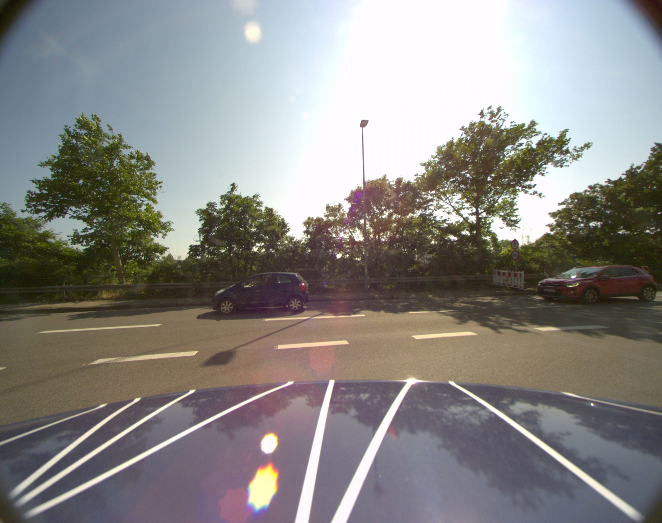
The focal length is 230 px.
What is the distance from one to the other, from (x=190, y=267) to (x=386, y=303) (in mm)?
11461

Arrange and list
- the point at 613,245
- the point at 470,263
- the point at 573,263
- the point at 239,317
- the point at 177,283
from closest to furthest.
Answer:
the point at 239,317
the point at 177,283
the point at 470,263
the point at 573,263
the point at 613,245

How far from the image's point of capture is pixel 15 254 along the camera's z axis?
581 inches

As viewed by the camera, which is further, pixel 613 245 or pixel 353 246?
pixel 613 245

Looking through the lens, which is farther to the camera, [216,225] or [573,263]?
[573,263]

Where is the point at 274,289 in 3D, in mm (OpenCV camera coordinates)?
(-2145, 948, 8580)

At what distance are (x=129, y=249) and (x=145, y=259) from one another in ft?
6.25

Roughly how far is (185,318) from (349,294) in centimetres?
812

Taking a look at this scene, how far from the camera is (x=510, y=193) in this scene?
17549 millimetres

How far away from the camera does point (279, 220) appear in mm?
16022

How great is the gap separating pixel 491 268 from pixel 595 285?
7.59 meters

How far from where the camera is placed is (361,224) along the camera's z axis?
57.1 feet

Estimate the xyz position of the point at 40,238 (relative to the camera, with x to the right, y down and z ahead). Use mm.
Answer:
(-18838, -1683, 15038)

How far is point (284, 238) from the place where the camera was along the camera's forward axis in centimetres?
1665

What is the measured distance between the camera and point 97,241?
1589 centimetres

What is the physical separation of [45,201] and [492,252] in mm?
26442

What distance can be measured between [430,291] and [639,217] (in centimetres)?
1726

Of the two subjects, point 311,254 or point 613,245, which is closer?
point 311,254

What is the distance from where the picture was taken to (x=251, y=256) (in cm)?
1589

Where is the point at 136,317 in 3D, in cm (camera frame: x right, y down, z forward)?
(-771, 210, 915)

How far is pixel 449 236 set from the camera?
19150 millimetres

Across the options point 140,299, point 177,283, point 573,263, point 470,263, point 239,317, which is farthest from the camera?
point 573,263

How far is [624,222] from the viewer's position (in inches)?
671
